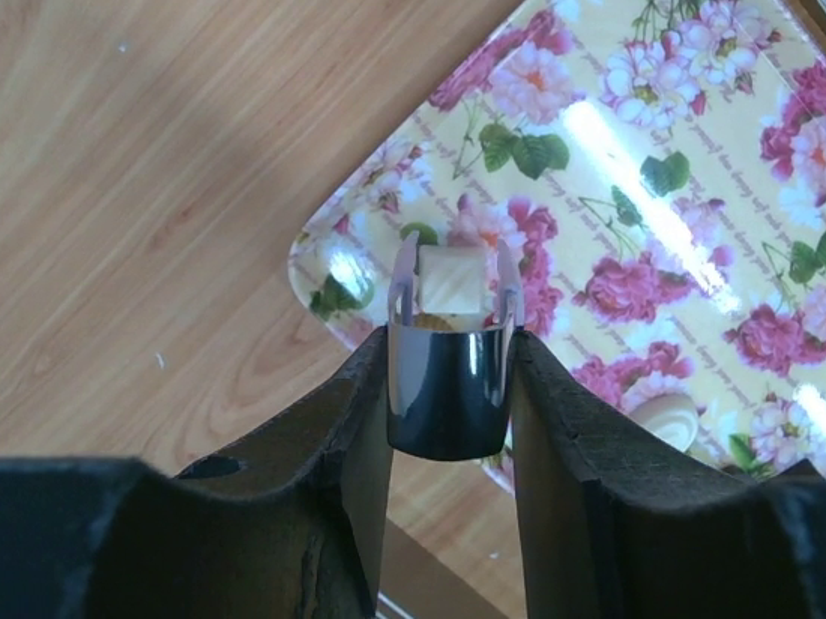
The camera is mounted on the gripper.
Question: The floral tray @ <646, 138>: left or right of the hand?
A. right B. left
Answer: A

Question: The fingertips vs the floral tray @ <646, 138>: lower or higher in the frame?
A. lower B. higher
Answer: A

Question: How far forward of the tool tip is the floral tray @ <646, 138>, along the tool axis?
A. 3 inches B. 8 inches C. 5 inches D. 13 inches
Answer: C

